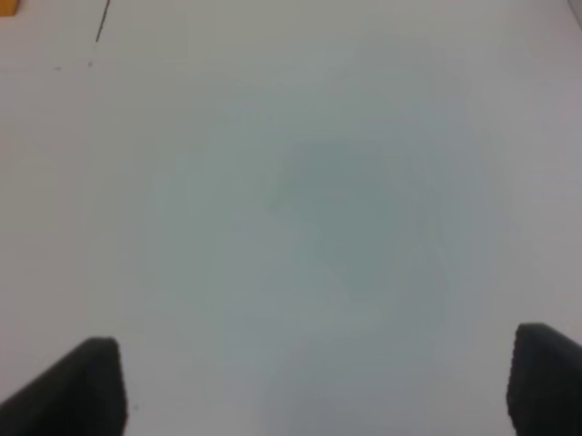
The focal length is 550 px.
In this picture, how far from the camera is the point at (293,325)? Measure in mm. It's 362 mm away.
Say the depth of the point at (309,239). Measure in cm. 40.1 cm or so.
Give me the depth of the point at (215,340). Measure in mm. Approximately 355 mm.
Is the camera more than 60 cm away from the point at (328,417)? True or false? false
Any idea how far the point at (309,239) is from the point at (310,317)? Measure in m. ~0.062 m
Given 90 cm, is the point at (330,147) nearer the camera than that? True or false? true
